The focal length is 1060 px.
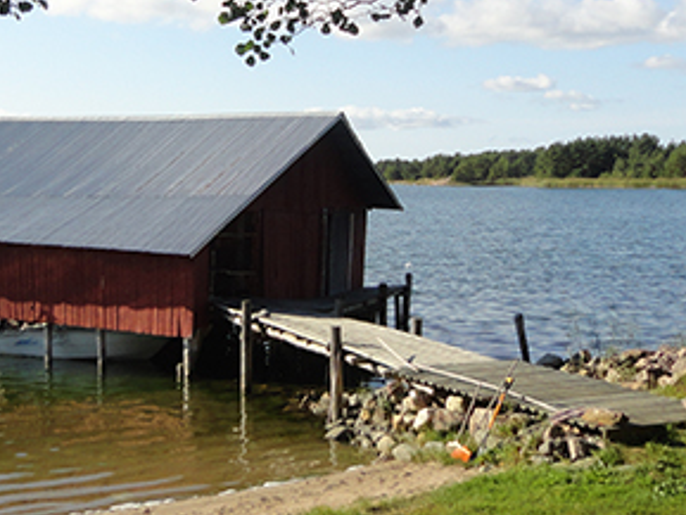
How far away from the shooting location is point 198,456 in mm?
18447

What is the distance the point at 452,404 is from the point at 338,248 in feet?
35.8

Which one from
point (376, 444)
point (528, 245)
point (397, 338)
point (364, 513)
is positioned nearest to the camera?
point (364, 513)

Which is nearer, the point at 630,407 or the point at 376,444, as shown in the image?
the point at 630,407

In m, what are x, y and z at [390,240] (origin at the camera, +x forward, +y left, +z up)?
(69.42, -2.94, 1.12)

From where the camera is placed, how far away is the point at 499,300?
3934 cm

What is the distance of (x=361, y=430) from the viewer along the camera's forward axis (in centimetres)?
1914

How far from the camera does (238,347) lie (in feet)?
92.8

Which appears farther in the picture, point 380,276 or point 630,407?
point 380,276

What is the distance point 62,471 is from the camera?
17379 mm

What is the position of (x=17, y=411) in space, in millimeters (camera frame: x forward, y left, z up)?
(22285, 6982, -3313)

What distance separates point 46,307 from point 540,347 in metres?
13.8

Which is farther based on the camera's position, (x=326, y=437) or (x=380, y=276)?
(x=380, y=276)

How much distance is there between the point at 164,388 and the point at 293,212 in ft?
17.4

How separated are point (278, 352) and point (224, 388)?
217 centimetres

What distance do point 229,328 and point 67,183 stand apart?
5.64 meters

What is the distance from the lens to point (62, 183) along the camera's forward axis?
27.0 meters

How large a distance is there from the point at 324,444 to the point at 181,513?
5.74 meters

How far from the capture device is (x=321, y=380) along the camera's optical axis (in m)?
25.8

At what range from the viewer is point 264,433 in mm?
20350

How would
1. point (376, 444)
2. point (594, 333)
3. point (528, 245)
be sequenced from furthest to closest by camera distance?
point (528, 245) > point (594, 333) > point (376, 444)

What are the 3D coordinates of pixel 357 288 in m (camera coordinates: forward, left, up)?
(28.73, -0.33, -0.81)

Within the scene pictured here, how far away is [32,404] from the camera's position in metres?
23.0
